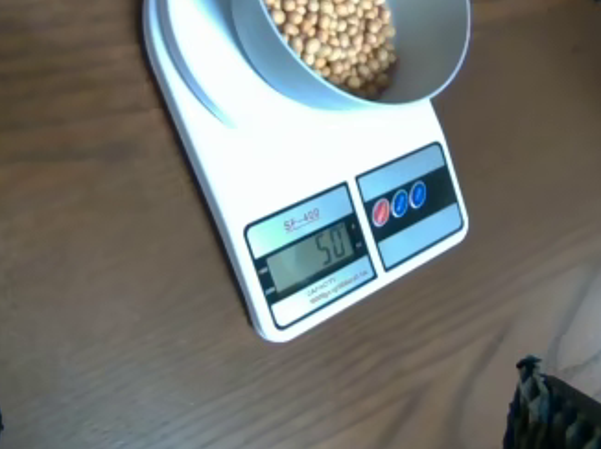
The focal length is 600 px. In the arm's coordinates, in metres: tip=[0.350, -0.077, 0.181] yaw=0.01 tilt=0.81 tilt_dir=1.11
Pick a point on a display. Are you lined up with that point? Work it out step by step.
Display: pixel (312, 254)
Spot straight below the gripper: (64, 366)
Error right in the picture ≈ 0.117 m
Error up in the picture ≈ 0.056 m
Picture right, in the arm's axes = (cos(yaw), sin(yaw)) = (cos(0.01), sin(0.01)) = (1.000, 0.010)
Picture up, in the arm's axes = (-sin(yaw), cos(yaw)) = (-0.010, 1.000)
Move = error right × picture right + error up × picture up = 0.117 × (1.000, 0.010) + 0.056 × (-0.010, 1.000) = (0.116, 0.057) m
Target = tip + move = (0.350, -0.077) + (0.116, 0.057) = (0.466, -0.020) m
Length of the move = √(0.116² + 0.057²) = 0.129 m
Lined up (within 0.02 m)? 0.129 ≥ 0.02, so no
